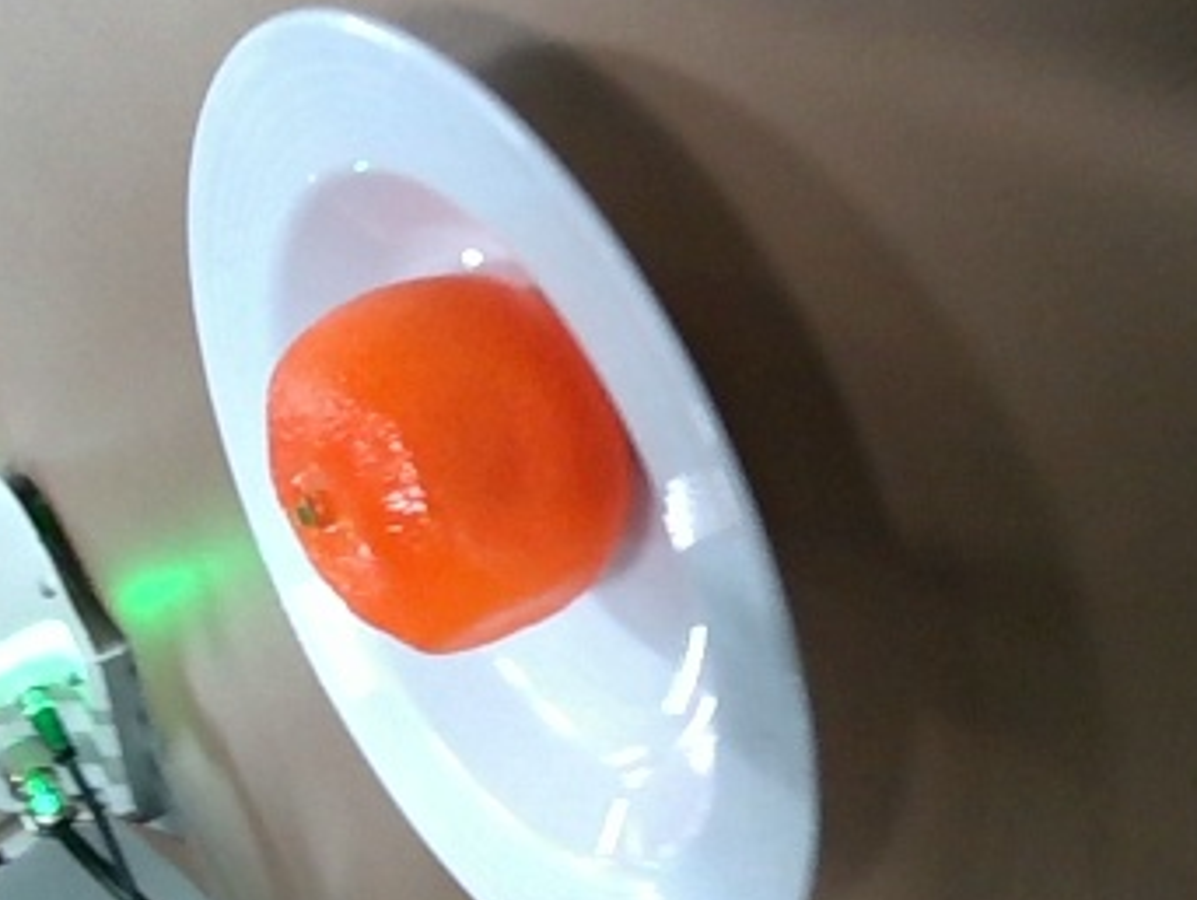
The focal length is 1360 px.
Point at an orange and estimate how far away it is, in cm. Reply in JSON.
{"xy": [453, 474], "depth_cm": 23.8}
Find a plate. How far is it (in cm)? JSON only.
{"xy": [603, 768], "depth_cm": 30.3}
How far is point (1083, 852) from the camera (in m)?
0.224
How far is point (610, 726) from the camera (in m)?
0.300
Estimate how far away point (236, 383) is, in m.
0.344
